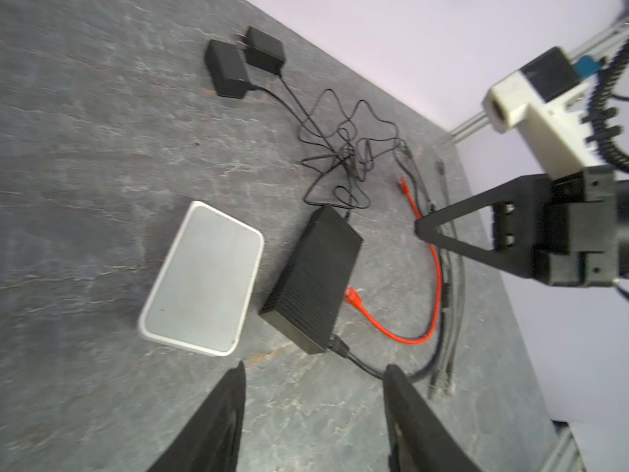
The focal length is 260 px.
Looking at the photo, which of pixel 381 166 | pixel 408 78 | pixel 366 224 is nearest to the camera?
pixel 366 224

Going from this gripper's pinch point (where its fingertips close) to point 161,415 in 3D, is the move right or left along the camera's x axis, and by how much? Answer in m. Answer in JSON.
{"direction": "left", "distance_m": 0.103}

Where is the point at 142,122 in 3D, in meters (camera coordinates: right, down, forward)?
(-0.157, -0.097, 0.237)

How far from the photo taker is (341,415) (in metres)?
0.268

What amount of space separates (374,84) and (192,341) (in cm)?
57.0

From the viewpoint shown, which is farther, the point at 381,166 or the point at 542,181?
the point at 381,166

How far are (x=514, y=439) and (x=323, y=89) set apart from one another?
629mm

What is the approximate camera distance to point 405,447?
7.7 centimetres

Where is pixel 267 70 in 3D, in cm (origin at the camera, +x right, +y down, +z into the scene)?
(-6.6, -21.4, 36.2)

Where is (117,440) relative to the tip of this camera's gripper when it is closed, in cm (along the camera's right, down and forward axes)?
(-12.1, 7.0, 7.0)

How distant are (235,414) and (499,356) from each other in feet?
1.951

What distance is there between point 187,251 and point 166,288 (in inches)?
1.21

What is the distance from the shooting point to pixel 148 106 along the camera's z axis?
0.244 meters

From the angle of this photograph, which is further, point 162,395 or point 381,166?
point 381,166

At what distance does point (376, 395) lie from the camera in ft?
0.997

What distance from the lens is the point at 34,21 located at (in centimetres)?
20.8

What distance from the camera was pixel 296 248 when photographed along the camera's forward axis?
0.284 m

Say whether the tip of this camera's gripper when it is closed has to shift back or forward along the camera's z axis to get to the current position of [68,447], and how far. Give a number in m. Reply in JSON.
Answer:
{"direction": "forward", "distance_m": 0.057}

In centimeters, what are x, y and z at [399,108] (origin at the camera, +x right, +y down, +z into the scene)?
(19.1, -26.9, 60.2)

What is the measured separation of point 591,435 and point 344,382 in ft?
2.271

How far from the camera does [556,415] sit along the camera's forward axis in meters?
0.630

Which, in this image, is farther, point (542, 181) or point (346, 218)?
point (346, 218)

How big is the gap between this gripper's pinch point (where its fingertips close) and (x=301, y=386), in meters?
0.178

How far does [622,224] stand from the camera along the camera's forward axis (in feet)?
0.533

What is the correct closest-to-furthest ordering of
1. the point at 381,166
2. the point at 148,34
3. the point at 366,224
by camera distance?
the point at 148,34, the point at 366,224, the point at 381,166

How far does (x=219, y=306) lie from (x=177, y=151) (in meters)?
0.145

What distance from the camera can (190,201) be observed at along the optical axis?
24.2 centimetres
